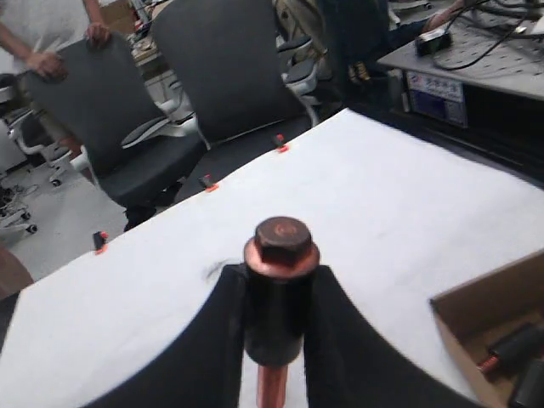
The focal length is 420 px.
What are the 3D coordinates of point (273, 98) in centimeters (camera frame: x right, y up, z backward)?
(-0.5, 27.8, -131.9)

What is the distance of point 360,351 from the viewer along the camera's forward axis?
0.244 feet

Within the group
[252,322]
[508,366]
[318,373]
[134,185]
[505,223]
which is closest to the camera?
[318,373]

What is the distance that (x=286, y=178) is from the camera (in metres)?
0.601

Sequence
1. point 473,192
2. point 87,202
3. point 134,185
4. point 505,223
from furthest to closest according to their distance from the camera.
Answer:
point 87,202 > point 134,185 > point 473,192 > point 505,223

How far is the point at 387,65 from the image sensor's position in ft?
2.149

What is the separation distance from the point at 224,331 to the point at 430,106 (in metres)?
0.585

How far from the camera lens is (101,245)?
0.648 metres

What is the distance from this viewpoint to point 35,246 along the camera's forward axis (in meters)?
2.196

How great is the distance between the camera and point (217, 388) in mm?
64

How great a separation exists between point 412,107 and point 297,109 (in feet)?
2.360

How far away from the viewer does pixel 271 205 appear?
55.7 cm

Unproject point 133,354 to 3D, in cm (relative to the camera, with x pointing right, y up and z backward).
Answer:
(-14.4, -17.1, -42.6)

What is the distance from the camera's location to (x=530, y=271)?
283 millimetres

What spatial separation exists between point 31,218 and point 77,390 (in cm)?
254.6

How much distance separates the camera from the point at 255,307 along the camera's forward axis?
4.10 inches

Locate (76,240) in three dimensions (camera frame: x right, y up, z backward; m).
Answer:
(-0.976, -0.270, -2.061)

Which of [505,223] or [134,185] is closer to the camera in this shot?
[505,223]

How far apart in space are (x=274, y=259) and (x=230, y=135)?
131.7 cm

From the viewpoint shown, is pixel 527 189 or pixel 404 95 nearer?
pixel 527 189

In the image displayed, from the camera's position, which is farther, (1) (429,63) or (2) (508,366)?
(1) (429,63)

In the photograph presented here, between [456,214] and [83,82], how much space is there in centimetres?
133.4

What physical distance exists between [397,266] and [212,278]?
20.9 cm
